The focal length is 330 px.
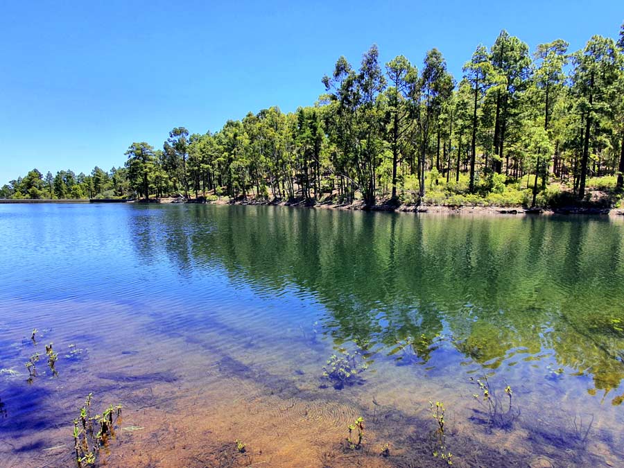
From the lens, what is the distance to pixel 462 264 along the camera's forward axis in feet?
69.6

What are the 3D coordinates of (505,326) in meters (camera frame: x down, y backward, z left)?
(3.40, -12.05, -7.07)

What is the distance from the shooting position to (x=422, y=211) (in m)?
56.9

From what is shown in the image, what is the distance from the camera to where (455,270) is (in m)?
19.8

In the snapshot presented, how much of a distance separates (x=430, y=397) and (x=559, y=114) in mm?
66089

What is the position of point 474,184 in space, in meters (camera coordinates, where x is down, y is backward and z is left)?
(-8.86, -58.34, -28.85)

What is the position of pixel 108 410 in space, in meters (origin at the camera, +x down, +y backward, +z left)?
(3.60, -6.69, 4.14)

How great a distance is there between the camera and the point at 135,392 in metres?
8.23

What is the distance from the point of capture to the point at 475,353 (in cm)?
1016

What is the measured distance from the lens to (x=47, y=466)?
5.88 meters

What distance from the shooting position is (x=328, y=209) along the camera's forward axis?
68625 mm

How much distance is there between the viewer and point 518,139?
5762cm

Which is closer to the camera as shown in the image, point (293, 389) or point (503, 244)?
point (293, 389)

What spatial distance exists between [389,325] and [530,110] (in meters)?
60.7

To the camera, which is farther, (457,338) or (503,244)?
(503,244)

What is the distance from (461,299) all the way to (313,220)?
34.6 meters

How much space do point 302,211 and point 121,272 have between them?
4660 cm

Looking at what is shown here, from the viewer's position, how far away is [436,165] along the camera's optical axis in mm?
77375

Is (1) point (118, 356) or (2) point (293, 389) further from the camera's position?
(1) point (118, 356)

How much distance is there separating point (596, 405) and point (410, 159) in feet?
229

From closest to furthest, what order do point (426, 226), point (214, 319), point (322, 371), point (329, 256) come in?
point (322, 371) → point (214, 319) → point (329, 256) → point (426, 226)

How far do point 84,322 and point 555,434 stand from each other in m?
15.4

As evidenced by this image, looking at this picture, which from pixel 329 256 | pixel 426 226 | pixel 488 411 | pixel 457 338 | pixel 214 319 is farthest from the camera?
pixel 426 226
